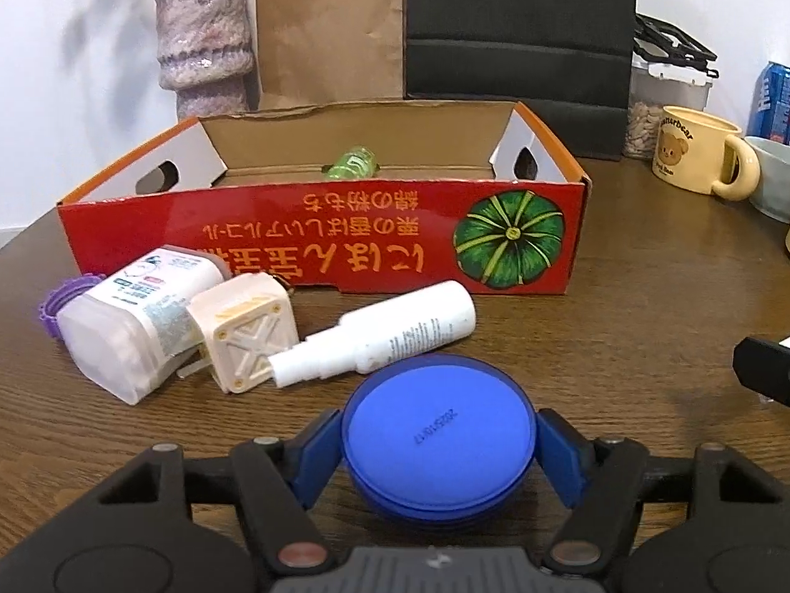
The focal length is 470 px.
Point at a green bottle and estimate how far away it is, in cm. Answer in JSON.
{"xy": [358, 164], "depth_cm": 37.4}
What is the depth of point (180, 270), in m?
0.21
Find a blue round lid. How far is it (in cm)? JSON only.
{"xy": [438, 432], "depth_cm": 14.2}
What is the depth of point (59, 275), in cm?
29.1
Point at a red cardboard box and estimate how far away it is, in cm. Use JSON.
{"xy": [452, 207], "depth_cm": 23.5}
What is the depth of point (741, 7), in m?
0.46
